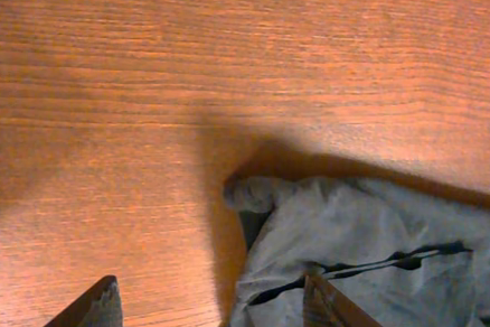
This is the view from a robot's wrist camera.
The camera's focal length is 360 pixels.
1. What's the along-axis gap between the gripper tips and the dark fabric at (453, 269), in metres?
0.156
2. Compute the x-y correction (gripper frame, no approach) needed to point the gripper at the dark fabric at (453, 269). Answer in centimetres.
19.5 right, then 13.3 down
